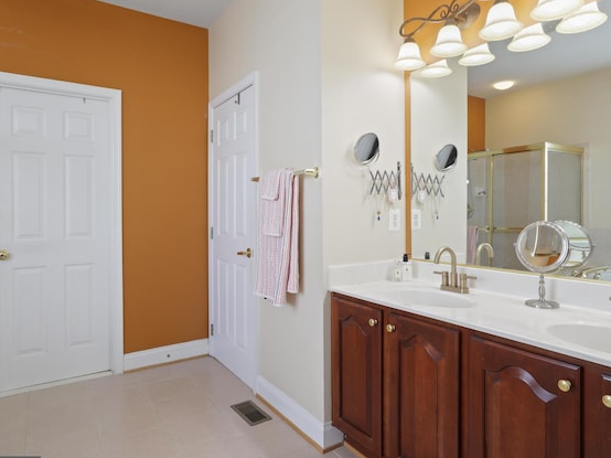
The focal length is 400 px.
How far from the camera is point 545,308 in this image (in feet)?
5.27

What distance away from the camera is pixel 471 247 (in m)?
2.07

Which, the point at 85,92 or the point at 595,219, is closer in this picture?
the point at 595,219

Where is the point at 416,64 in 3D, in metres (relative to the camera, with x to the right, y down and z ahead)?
(0.60, -0.90, 2.13)

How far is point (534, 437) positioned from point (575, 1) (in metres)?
1.59

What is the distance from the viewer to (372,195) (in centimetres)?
225

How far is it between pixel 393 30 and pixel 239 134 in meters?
1.28

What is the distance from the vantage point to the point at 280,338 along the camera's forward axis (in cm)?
248

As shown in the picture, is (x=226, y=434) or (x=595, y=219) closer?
(x=595, y=219)

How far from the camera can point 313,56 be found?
2091mm

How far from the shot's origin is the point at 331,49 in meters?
2.07

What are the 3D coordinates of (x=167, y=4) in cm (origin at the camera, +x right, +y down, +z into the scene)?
(-107, -173, 302)

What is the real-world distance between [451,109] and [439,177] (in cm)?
38

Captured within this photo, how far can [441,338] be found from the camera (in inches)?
59.0

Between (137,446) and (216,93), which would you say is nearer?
(137,446)

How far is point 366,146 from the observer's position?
219 centimetres

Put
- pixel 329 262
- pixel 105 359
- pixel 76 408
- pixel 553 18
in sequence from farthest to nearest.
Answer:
pixel 105 359
pixel 76 408
pixel 329 262
pixel 553 18

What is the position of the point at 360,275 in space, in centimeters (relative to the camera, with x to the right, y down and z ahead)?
(30, 25, 218)

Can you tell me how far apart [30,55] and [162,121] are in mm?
961

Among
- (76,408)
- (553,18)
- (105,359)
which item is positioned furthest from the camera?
(105,359)

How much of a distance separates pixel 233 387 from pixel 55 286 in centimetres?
150

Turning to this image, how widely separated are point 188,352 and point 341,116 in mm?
2436

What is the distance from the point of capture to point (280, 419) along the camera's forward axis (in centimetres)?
242
